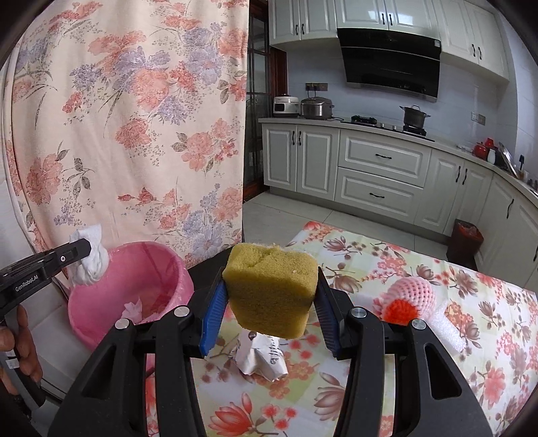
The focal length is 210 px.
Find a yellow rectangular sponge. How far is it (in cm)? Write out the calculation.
Pixel: (271, 289)
Opposite edges: (222, 277), (313, 300)
Apparent size = sqrt((313 - 222)^2 + (300 - 277)^2) = 94 px
Physical size: about 4.7 cm
Depth = focal length * physical size / apparent size = 210 * 4.7 / 94 = 10.5 cm
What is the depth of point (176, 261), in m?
0.310
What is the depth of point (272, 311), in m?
0.108
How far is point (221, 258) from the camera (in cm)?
76.9
